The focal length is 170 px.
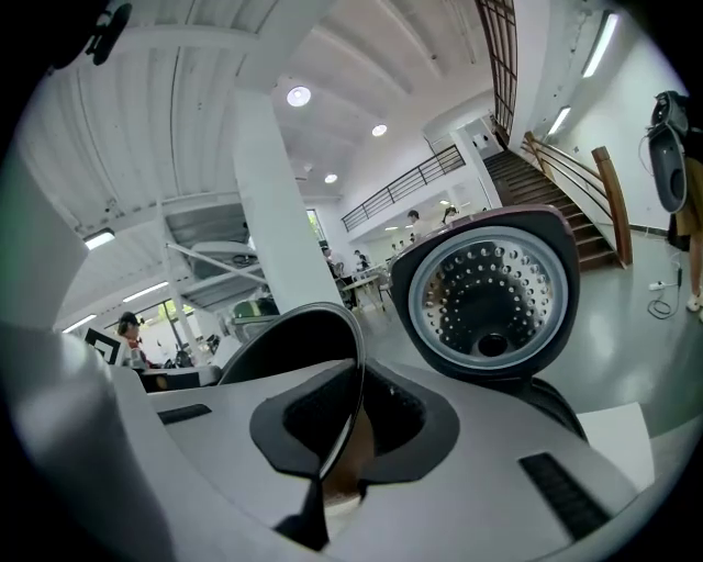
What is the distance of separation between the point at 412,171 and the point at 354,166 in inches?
91.51

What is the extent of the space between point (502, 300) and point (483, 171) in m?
2.103

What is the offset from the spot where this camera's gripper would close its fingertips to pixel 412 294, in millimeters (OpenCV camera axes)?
(85, -31, 135)

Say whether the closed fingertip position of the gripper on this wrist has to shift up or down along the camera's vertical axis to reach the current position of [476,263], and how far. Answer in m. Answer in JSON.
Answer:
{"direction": "up", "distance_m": 0.073}

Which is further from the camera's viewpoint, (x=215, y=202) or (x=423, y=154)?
(x=423, y=154)

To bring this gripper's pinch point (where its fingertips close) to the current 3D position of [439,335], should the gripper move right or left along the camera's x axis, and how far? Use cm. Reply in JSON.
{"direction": "right", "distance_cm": 13.9}

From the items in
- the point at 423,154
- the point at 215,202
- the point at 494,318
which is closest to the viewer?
the point at 494,318

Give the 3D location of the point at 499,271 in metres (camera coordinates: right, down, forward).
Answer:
(0.176, -0.010, 0.174)

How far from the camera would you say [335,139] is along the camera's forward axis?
4566 millimetres

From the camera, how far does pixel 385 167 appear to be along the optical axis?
17.126ft

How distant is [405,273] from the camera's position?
230 millimetres

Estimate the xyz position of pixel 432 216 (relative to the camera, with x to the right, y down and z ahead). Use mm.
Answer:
(2426, -2124, 5134)

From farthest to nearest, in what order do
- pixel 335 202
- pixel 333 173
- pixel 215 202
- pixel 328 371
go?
pixel 335 202 → pixel 333 173 → pixel 215 202 → pixel 328 371

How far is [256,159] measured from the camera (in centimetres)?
64.4

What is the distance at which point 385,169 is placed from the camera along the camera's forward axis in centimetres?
525.3

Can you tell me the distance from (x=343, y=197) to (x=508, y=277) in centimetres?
744.3

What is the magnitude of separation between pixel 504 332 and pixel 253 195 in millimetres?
941

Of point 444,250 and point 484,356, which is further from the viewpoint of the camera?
point 484,356

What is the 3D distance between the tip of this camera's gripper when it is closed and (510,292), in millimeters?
218

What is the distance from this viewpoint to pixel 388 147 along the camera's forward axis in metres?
4.793

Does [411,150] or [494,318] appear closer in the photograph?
[494,318]

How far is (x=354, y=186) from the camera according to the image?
6154mm

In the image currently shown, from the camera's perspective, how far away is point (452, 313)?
0.230m

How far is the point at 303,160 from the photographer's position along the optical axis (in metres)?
4.987

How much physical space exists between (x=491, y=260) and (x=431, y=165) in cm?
604.9

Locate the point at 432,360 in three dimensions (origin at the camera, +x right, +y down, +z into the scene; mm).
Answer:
(128, 143, 263)

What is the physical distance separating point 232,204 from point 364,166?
20.353 ft
